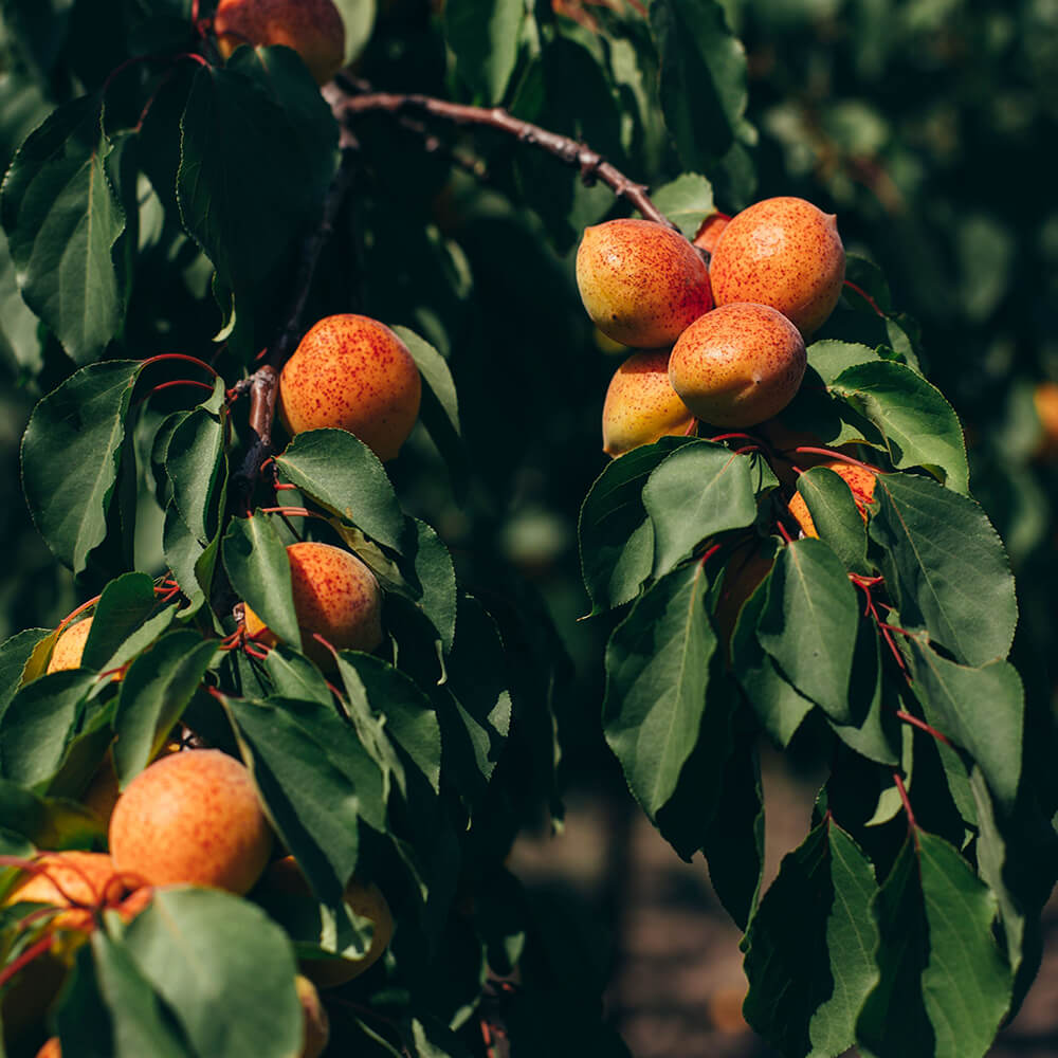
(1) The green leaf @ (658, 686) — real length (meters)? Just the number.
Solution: 0.076
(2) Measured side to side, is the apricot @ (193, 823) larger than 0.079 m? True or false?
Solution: False.
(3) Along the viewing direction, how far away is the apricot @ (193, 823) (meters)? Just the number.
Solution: 0.470
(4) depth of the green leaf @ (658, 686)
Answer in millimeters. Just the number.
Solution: 520
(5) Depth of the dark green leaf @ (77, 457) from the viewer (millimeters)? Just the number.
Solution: 571
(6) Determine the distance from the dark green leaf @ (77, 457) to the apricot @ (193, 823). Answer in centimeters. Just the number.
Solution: 15.8
